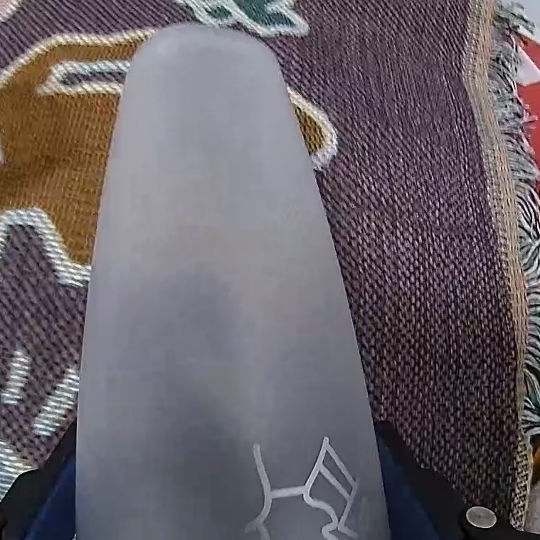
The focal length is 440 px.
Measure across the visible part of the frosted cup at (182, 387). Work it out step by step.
Actual span ≈ 6.3 cm
Opposite edges: (80, 387), (366, 387)
Span in the image = 366 − 80 = 286 px
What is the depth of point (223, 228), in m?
0.093
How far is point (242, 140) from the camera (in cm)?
10.3
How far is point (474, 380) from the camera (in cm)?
15.2
